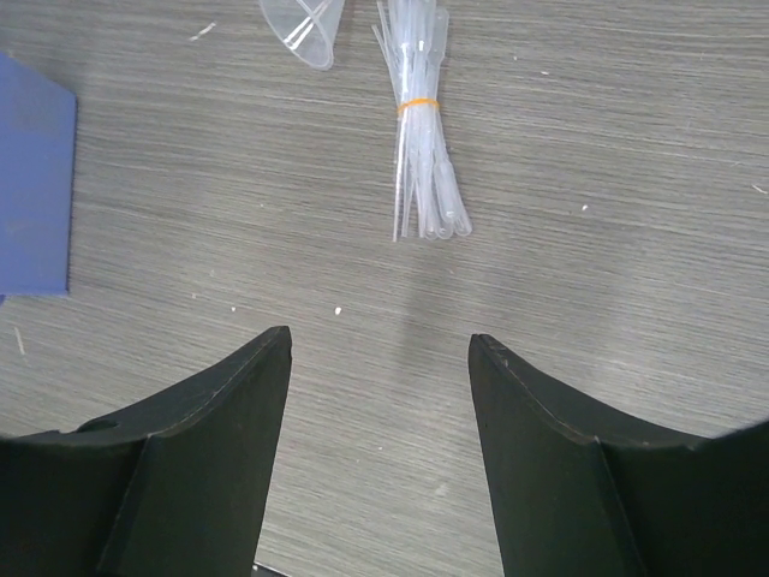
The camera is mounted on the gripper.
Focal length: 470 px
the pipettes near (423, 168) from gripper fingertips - 16.6cm
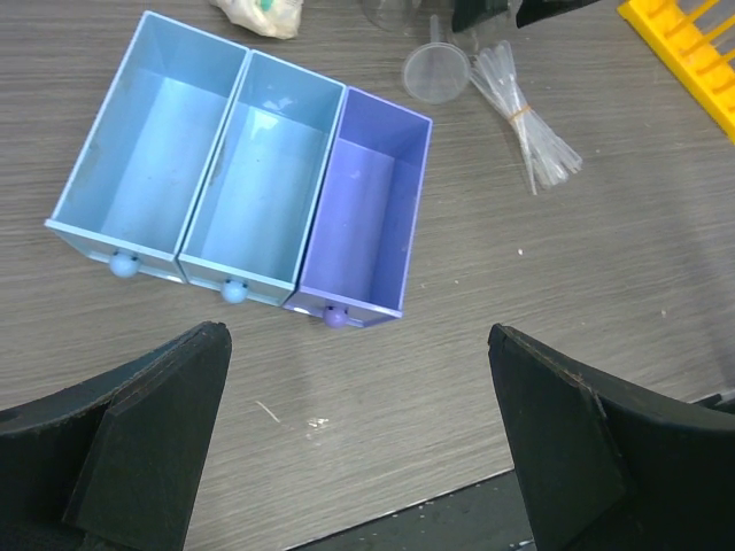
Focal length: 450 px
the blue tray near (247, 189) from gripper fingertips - 26.2cm
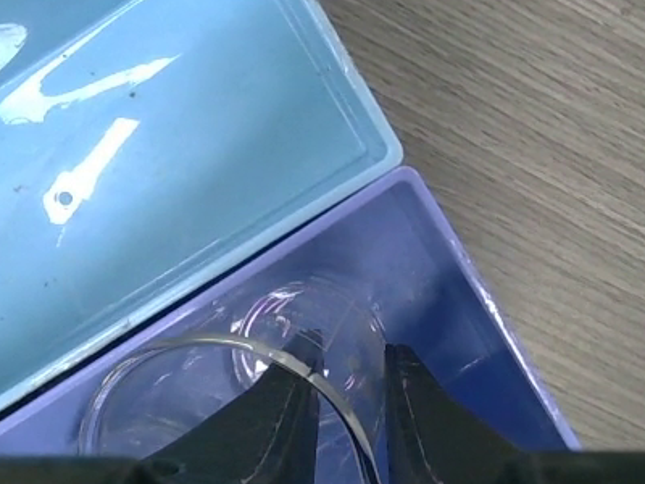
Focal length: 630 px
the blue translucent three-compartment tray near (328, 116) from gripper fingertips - 6.8cm
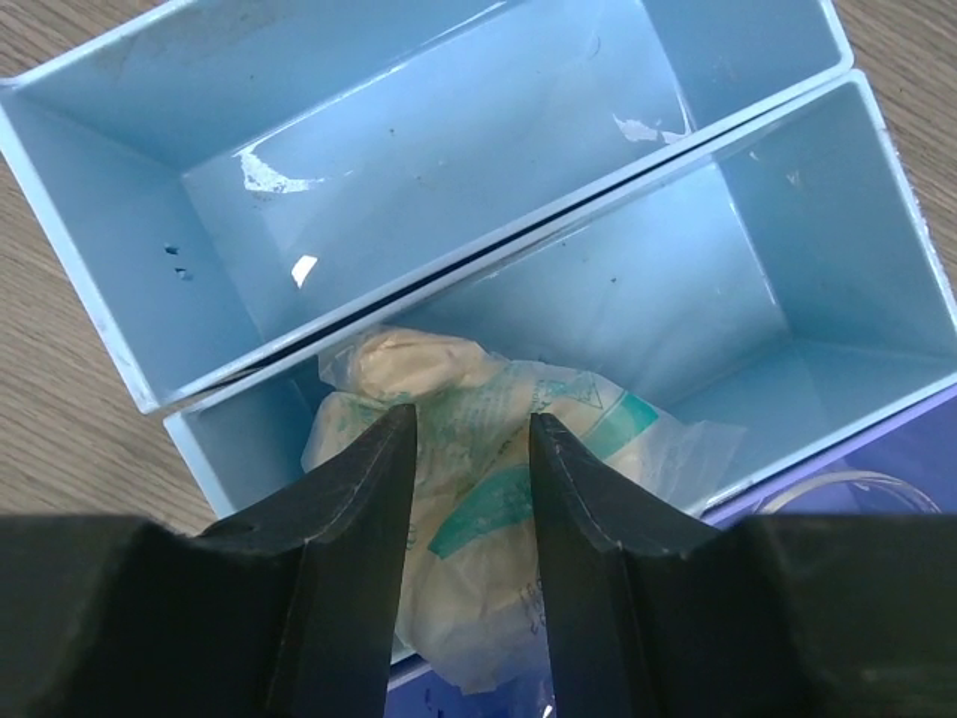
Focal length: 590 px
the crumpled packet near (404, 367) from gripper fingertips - 2.3cm
